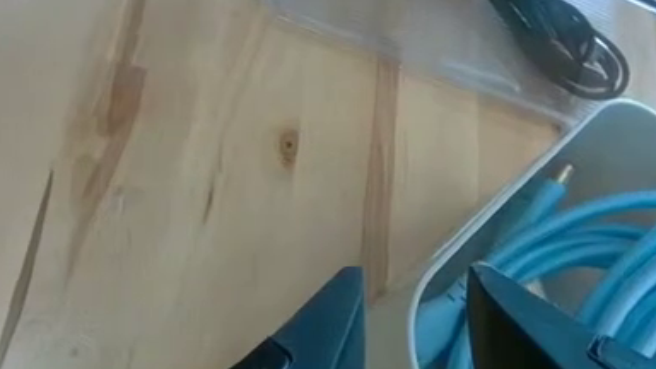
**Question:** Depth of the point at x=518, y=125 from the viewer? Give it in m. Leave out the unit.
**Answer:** 0.278

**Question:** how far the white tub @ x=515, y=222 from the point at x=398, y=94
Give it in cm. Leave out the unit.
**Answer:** 8.9

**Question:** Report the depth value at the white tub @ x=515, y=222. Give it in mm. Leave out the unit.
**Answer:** 206

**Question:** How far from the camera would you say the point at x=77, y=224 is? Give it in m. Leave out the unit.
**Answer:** 0.204

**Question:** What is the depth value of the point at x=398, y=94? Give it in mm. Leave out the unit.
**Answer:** 263

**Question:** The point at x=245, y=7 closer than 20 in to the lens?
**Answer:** Yes

